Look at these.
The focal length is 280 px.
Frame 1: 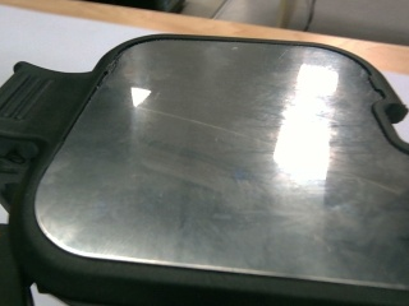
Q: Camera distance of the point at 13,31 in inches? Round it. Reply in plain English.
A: 13 inches from the camera.
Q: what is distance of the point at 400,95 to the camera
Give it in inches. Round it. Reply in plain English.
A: Roughly 9 inches.
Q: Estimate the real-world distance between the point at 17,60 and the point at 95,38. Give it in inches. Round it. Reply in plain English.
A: My estimate is 3 inches.
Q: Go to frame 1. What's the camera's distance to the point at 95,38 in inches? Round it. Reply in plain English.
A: The point at 95,38 sits about 12 inches away.
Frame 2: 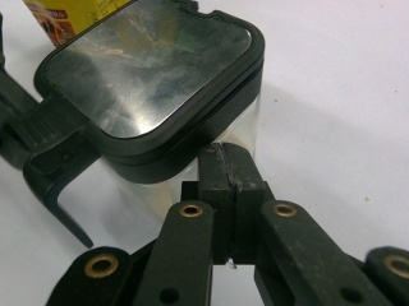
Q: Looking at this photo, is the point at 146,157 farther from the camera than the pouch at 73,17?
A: no
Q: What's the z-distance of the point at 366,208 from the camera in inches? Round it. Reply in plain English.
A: Maybe 6 inches.
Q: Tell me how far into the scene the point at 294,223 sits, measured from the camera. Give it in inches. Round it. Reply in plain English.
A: Around 3 inches.
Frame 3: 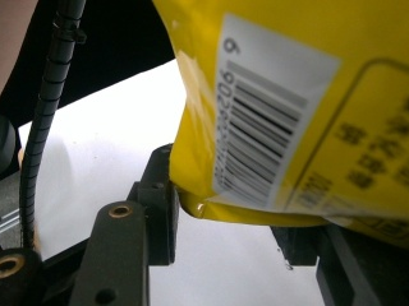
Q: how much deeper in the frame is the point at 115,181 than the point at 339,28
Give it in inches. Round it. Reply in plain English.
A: Around 9 inches, I think.
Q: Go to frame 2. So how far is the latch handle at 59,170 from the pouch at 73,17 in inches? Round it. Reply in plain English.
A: approx 6 inches
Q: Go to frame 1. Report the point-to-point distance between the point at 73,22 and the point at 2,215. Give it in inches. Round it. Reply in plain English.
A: Around 10 inches.
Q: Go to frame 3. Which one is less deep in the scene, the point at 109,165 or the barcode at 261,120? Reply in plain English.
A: That's the barcode at 261,120.
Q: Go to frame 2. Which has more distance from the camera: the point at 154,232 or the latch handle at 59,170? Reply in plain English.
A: The point at 154,232 is farther.
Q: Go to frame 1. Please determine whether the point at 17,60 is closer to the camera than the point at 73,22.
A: yes
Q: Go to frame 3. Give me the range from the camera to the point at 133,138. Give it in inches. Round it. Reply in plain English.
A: Roughly 12 inches from the viewpoint.
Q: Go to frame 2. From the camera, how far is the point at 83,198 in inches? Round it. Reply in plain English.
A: The camera is 7 inches from the point at 83,198.
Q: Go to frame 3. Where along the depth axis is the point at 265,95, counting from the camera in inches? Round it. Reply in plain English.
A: The depth is 2 inches.
